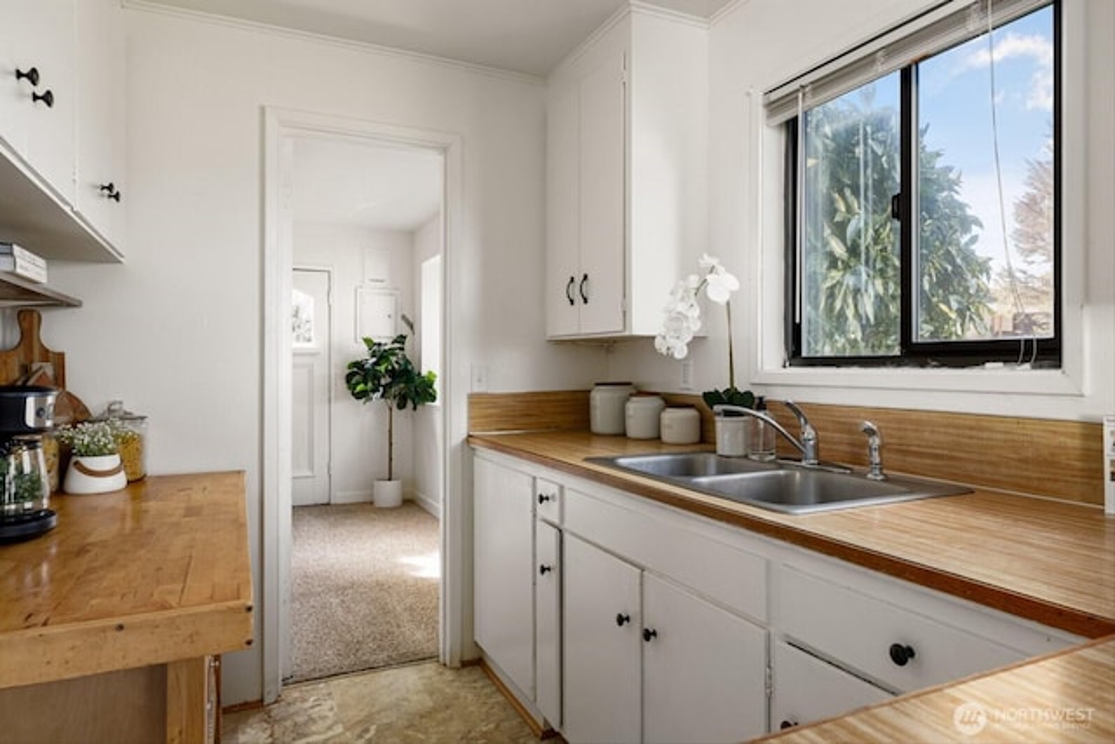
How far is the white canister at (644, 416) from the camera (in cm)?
262.7
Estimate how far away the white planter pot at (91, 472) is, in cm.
199.4
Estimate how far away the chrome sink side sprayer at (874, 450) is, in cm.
171.6
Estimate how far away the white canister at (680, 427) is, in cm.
246.7
